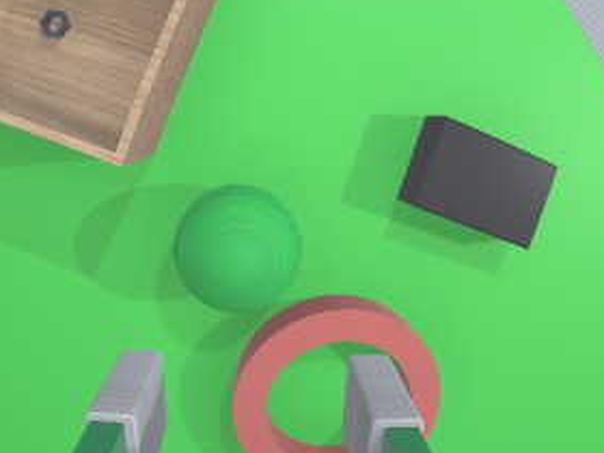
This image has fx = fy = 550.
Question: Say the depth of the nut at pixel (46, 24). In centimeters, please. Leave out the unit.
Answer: 23

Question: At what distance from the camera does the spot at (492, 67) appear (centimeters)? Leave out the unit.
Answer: 27

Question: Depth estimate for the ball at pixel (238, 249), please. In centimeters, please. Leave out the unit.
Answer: 21

